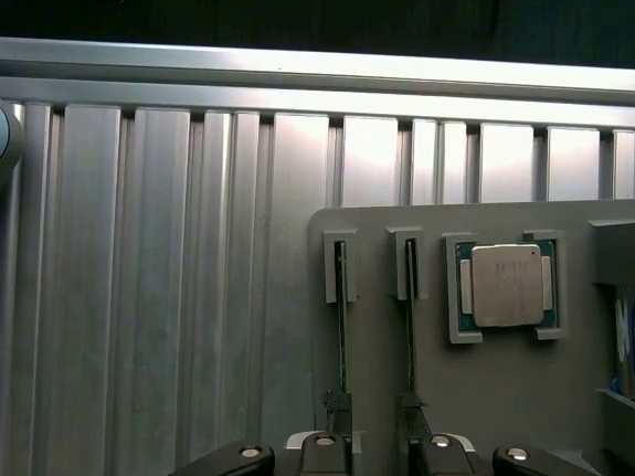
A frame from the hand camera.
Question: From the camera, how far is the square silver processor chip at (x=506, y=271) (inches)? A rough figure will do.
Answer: 9 inches

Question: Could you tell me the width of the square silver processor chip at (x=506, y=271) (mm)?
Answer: 38 millimetres

